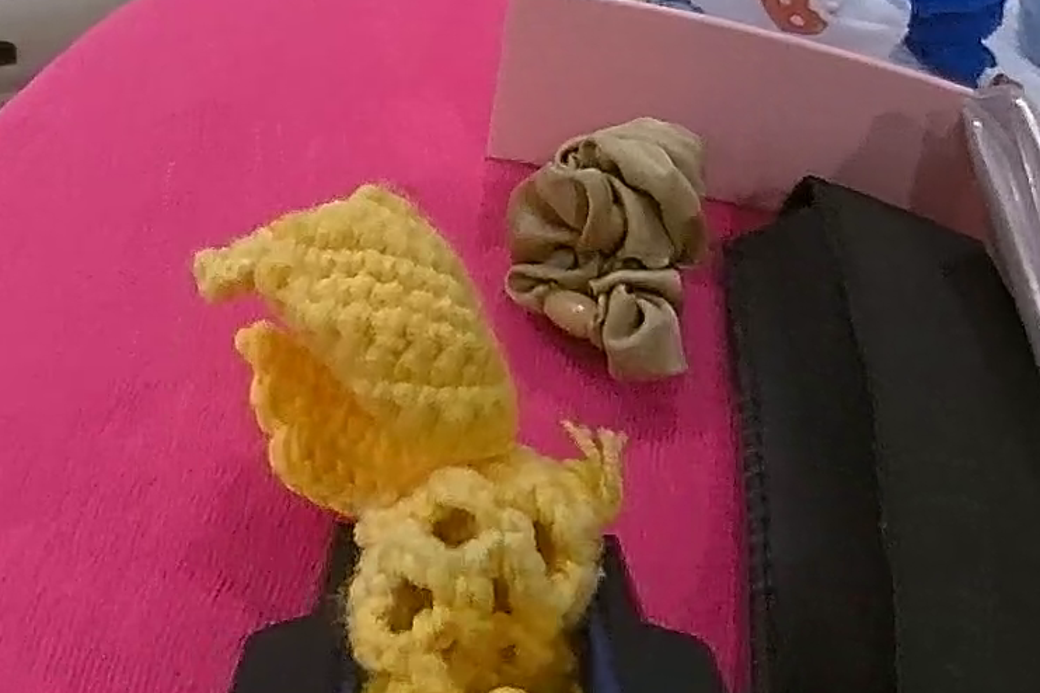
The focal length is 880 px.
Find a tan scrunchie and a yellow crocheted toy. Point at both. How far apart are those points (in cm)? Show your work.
Tan scrunchie: pixel (609, 230), depth: about 16.3 cm
Yellow crocheted toy: pixel (454, 623), depth: about 9.3 cm
Difference across the image: about 5.8 cm
Depth difference = 16.3 - 9.3 = 7.0 cm
Straight-line distance = sqrt(difference across the image^2 + depth difference^2) = sqrt(5.8^2 + 7.0^2) = 9.1 cm
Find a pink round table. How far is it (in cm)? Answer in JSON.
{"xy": [76, 455], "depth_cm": 14.6}
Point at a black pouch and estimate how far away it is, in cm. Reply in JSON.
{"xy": [903, 483], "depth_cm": 12.3}
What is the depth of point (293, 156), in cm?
20.5
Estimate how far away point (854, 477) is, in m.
0.128
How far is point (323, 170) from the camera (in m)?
0.203
